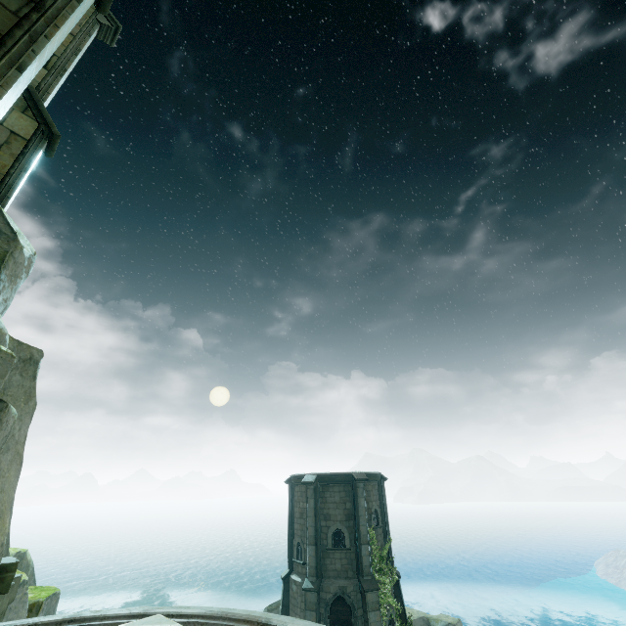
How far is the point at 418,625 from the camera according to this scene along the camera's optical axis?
895 inches

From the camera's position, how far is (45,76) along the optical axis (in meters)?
8.44

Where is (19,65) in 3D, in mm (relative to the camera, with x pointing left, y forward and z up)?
(3641, 3877, 3071)

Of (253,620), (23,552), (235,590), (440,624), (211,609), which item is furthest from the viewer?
(235,590)

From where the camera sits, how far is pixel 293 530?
2177 centimetres

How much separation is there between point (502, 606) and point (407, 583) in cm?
2348

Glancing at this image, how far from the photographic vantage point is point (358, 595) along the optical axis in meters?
18.0

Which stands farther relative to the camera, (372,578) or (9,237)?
(372,578)

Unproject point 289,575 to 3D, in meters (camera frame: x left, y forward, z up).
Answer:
(1.57, 20.53, -17.23)

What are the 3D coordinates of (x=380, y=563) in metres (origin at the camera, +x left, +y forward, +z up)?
(-4.20, 19.34, -15.51)

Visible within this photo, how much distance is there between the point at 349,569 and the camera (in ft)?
61.4

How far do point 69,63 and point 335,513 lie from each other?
80.7ft

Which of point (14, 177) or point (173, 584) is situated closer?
point (14, 177)

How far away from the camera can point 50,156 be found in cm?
860

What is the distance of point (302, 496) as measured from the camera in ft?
70.8

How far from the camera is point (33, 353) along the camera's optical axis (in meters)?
7.46

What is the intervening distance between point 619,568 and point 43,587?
77.7 m

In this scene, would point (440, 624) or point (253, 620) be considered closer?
point (253, 620)

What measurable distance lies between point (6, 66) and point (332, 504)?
23211 millimetres

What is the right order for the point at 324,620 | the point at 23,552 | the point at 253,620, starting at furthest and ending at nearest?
1. the point at 324,620
2. the point at 23,552
3. the point at 253,620

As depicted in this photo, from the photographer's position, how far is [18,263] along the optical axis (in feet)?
20.9

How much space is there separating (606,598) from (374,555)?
5361cm

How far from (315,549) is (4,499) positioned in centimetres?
1789
